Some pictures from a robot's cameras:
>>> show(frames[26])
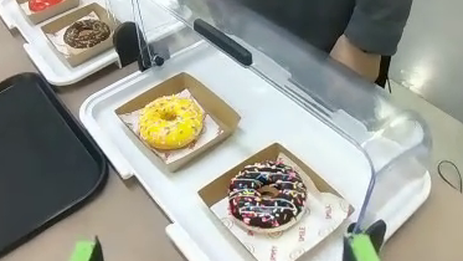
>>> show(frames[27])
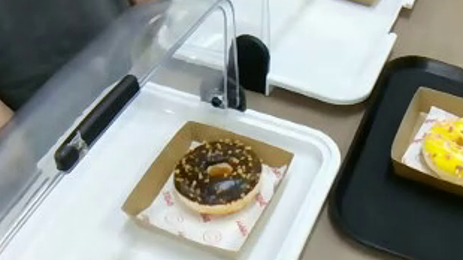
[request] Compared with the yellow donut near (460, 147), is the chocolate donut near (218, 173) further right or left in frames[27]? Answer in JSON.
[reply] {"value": "left"}
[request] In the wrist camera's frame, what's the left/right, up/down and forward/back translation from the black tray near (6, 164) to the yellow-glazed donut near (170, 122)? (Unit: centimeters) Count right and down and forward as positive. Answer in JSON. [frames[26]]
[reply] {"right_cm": 25.7, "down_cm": -6.7, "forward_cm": -3.1}
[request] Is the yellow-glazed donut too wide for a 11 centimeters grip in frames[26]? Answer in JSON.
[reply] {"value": false}
